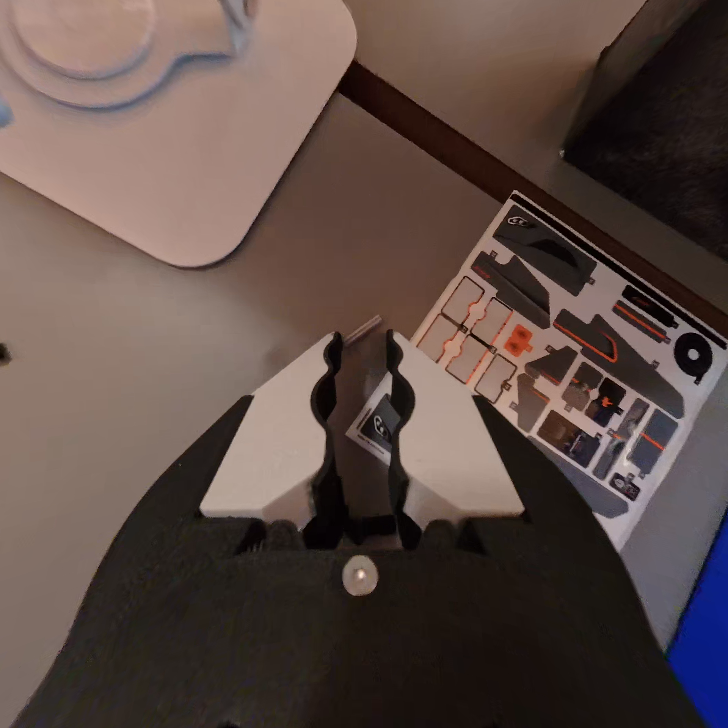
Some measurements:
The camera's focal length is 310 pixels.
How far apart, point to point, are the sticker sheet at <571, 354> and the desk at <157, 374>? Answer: 21.3 cm
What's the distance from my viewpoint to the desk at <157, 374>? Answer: 15.0 cm
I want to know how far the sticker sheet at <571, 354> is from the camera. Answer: 16.3 cm
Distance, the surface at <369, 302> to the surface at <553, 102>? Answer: 15.5 cm
